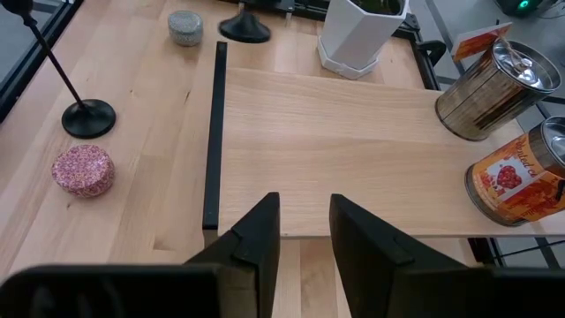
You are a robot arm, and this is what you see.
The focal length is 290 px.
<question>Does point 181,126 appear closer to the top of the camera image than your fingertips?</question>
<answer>yes</answer>
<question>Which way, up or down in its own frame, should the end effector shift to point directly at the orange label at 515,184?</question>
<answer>down</answer>
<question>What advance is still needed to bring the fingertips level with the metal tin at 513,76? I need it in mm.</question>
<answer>about 204 mm</answer>
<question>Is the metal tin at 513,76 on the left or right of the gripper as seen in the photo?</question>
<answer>right</answer>
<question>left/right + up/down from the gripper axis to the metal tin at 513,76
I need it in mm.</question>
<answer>right: 225 mm and up: 33 mm</answer>
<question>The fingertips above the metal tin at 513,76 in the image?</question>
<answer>no</answer>
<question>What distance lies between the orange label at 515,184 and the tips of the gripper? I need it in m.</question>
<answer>about 0.250 m</answer>
